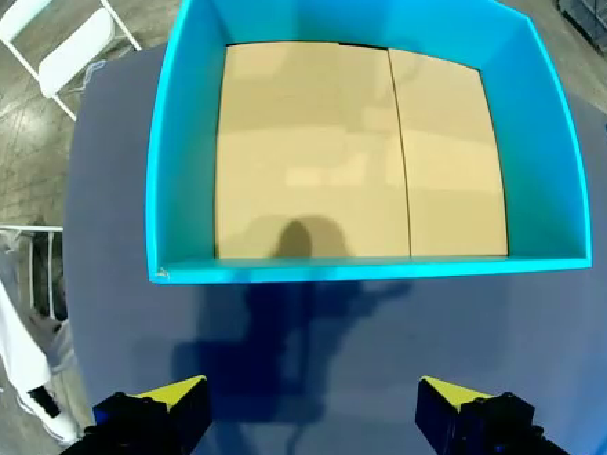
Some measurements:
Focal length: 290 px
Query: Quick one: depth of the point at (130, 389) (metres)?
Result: The camera is 0.288 m from the point at (130, 389).
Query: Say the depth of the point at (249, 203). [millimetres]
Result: Somewhere near 309 mm.
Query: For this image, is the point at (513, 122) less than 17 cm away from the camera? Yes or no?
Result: no
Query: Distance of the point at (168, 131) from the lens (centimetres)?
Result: Roughly 18.6 cm from the viewpoint.
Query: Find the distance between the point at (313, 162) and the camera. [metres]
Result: Around 0.315 m.
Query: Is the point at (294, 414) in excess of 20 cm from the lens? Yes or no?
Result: yes
